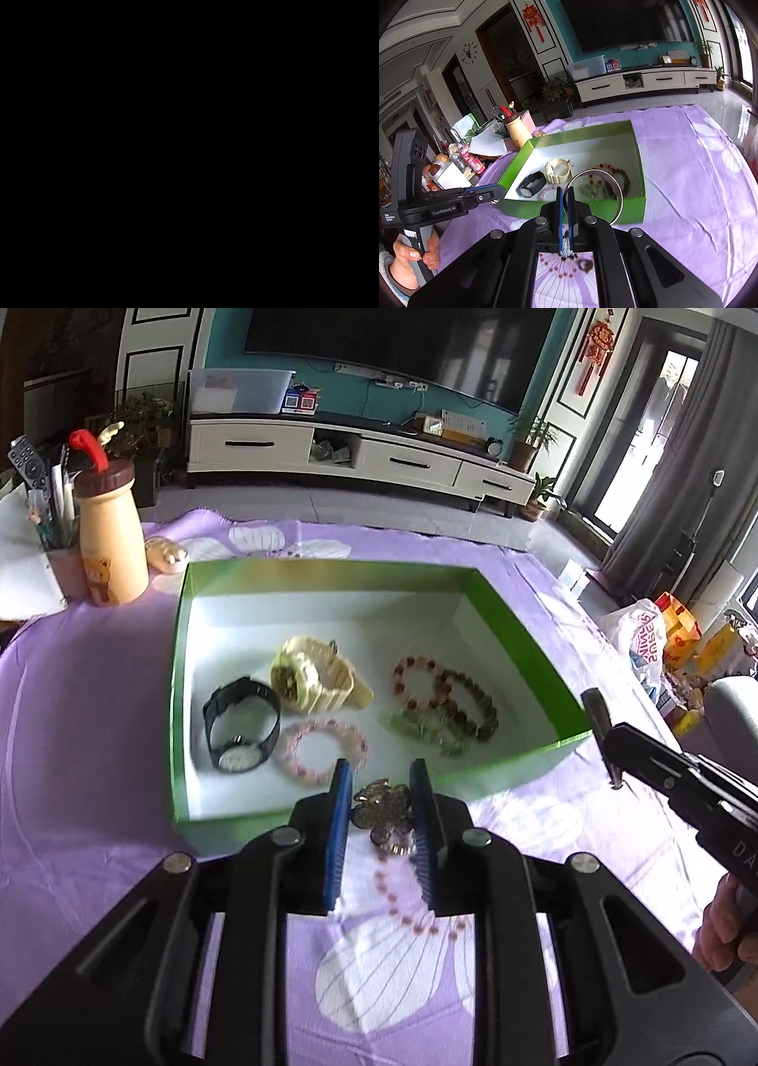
Estimate how far from the lens point column 647, row 87 is. Answer in cm. Roughly is fine.
147
Find the depth of point column 561, row 99. Answer in cm. Roughly is fine.
183
Given point column 678, row 236 and point column 544, row 170, return the one closer to the camera.
point column 678, row 236
